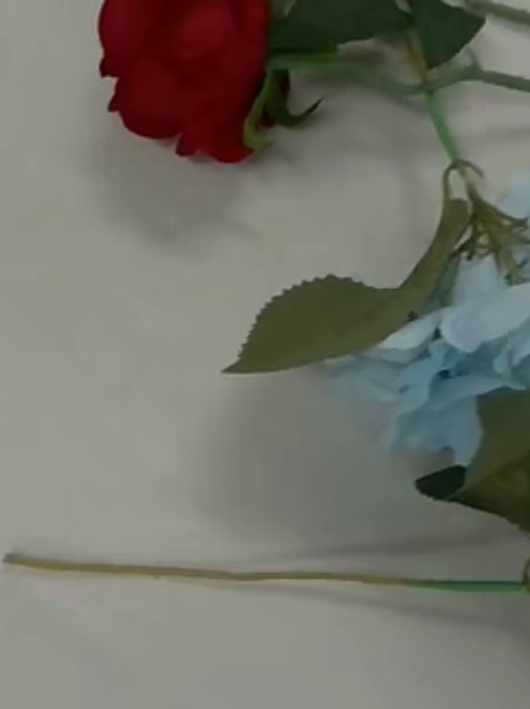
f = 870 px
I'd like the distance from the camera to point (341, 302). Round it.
around 31 cm
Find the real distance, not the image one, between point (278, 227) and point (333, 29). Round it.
around 8 cm
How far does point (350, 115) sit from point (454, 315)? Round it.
around 15 cm
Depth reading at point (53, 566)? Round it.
around 33 cm
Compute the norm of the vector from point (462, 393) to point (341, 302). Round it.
around 6 cm
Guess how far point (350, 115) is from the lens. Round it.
around 38 cm
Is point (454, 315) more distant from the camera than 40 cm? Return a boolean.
false
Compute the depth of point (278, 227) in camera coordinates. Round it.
around 36 cm
